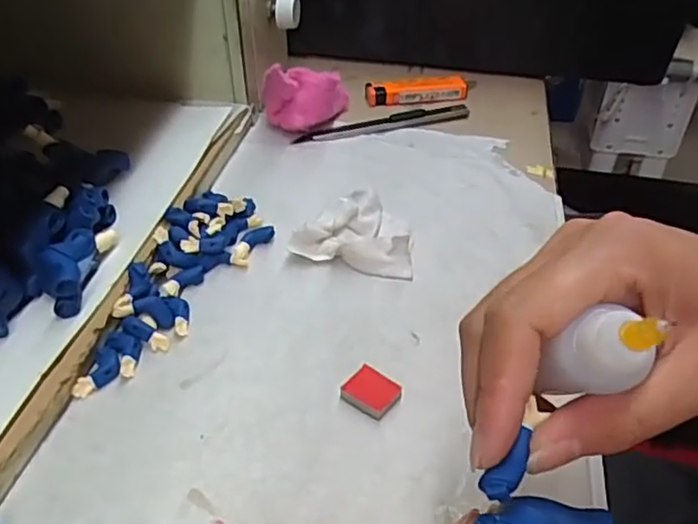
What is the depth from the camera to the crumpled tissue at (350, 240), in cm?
37.0
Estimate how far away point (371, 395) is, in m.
0.284
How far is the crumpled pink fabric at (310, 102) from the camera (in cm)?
46.6
